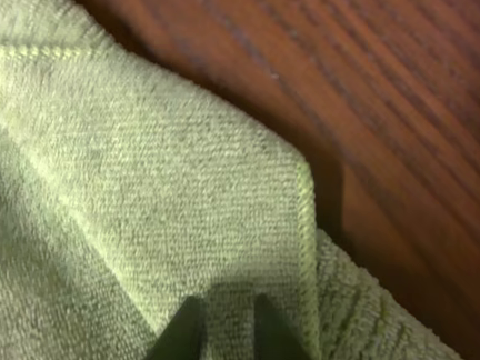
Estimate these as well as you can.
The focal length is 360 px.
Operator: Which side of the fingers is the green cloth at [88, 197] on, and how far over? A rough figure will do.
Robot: left: 4 centimetres
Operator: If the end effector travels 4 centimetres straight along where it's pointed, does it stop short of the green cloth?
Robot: no
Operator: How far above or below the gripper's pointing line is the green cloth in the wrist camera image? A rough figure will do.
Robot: up: 3 centimetres
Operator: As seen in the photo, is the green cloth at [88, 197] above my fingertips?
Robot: yes
